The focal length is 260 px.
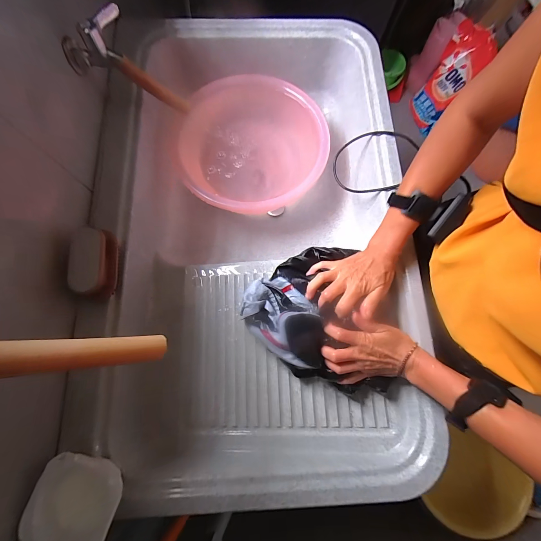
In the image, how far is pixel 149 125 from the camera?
550 millimetres

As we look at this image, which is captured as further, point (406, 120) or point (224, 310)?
point (406, 120)

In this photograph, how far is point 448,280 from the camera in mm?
364

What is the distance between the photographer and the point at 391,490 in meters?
0.355

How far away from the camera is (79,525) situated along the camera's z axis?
0.307m

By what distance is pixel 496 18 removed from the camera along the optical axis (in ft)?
4.275

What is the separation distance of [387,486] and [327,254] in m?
0.347

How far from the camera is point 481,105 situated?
28.0 cm

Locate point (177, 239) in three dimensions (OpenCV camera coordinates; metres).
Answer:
(-0.216, -0.072, 0.593)

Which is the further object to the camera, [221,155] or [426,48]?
[426,48]

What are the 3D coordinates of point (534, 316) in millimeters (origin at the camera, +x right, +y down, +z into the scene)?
(216, 38, 210)

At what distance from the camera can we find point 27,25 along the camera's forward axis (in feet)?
1.833

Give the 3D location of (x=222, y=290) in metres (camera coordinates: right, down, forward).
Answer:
(-0.093, 0.040, 0.503)

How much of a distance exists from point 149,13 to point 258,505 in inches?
71.96

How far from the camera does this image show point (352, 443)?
1.339ft

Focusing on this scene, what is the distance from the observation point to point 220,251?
62.0 cm

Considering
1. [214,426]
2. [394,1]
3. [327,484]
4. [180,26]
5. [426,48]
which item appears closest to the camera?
[327,484]

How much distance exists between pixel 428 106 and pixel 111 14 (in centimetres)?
159.2

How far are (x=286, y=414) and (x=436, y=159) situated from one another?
1.457ft

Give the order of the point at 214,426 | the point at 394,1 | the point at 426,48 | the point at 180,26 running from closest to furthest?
the point at 214,426 < the point at 180,26 < the point at 394,1 < the point at 426,48

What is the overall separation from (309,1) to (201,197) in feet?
5.356

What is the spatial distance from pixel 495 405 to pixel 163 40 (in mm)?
839

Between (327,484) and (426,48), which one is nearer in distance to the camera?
(327,484)
